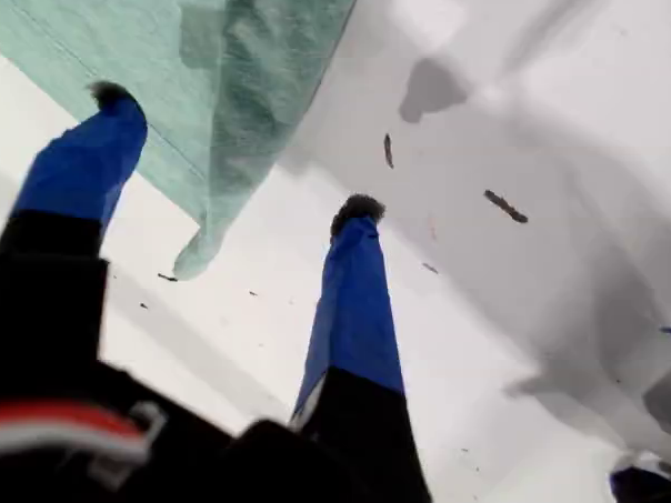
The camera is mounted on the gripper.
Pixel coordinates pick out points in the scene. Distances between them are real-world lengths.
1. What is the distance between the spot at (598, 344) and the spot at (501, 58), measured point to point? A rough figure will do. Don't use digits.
Four inches
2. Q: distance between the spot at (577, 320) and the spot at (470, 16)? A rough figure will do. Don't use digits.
Four inches
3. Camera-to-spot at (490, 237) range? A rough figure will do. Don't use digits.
Seven inches
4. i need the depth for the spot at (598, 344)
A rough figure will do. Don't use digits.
Seven inches
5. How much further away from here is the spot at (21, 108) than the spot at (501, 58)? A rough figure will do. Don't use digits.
Four inches
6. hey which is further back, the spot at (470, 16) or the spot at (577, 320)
The spot at (577, 320)
